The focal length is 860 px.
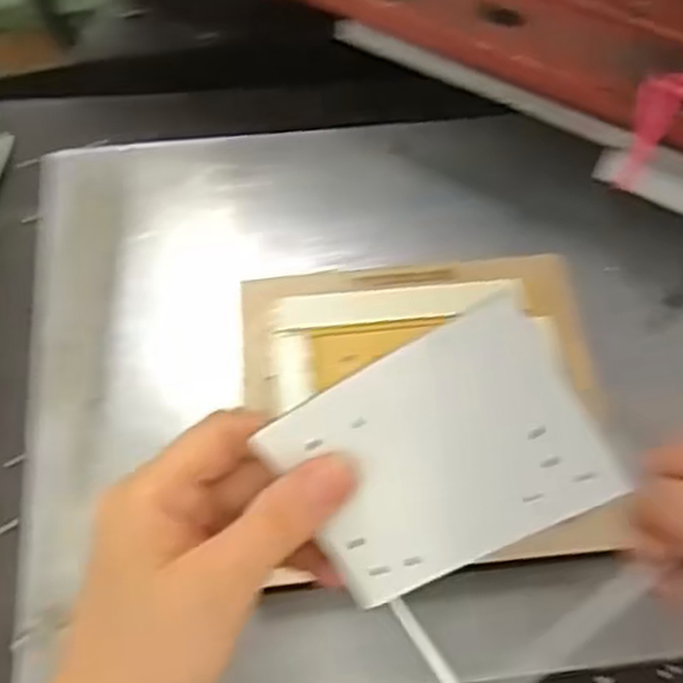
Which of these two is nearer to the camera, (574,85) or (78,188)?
(574,85)

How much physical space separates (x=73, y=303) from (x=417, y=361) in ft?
0.835

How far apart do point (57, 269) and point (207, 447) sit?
22.8 cm

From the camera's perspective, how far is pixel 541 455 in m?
0.275

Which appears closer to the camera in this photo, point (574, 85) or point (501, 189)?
point (574, 85)

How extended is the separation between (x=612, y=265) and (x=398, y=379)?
25.4 cm

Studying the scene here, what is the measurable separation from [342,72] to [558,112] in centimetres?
22.3

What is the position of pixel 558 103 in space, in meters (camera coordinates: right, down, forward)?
(0.112, -0.124, 0.439)

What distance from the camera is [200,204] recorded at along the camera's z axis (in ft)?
1.649

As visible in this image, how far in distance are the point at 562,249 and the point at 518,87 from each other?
0.324ft

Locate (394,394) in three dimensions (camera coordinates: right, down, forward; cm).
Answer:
(1.7, 1.7, 28.0)

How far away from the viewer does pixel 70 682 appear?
27.4 cm

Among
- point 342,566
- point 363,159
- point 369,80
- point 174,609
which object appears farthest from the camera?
point 369,80

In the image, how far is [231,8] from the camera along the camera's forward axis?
0.634 metres

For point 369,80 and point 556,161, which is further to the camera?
point 369,80

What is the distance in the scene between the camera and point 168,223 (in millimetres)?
494

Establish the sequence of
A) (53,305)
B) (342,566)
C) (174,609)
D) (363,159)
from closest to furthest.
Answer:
(174,609) → (342,566) → (53,305) → (363,159)

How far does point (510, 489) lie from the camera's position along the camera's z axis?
11.09 inches

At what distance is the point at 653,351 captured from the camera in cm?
47.5

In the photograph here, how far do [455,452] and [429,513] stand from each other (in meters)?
0.024

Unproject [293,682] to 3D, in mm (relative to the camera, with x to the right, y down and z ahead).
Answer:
(-21, 151, 390)

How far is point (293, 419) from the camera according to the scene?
0.953ft

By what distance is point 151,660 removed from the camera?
26.7 centimetres
